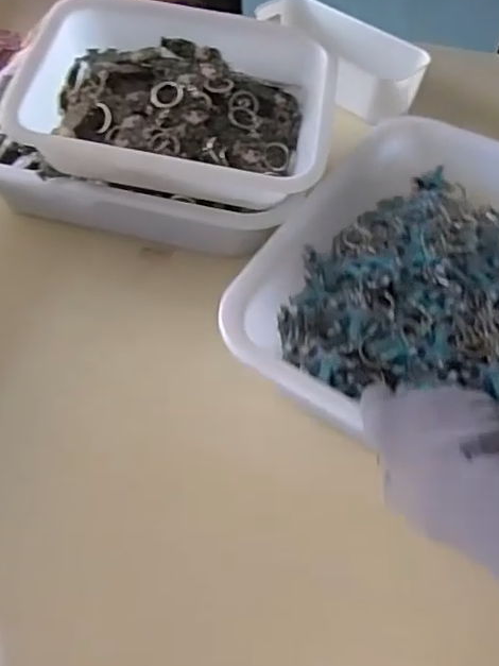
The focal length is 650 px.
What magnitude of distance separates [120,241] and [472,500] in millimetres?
393

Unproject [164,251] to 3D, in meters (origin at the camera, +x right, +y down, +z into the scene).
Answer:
(-0.080, -0.077, 0.607)

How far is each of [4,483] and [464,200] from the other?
1.550 feet

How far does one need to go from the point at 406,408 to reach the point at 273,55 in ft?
1.16

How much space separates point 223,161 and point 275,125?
6.5cm

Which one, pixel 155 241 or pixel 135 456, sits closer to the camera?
pixel 135 456

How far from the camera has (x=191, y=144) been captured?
522 mm

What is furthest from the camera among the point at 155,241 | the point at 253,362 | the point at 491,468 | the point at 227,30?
the point at 155,241

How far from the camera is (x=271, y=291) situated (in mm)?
500

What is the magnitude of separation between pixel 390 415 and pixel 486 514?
0.07m

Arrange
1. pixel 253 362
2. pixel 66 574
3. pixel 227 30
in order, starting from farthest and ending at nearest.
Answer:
pixel 227 30
pixel 66 574
pixel 253 362

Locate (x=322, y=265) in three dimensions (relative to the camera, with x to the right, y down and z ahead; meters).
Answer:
(0.059, -0.056, 0.530)

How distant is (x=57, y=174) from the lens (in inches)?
21.10

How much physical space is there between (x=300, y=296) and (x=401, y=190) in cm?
19.1

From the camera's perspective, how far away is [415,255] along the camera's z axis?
0.53 metres

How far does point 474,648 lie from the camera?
427mm

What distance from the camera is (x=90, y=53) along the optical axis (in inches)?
22.56

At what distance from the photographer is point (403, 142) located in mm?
618

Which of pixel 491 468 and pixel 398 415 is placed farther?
pixel 398 415

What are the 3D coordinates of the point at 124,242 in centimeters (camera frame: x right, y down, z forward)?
(-11.7, -8.5, 60.7)

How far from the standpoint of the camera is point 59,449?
0.52m

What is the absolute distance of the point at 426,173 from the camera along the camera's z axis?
0.63 meters

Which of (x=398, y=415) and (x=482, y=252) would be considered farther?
(x=482, y=252)
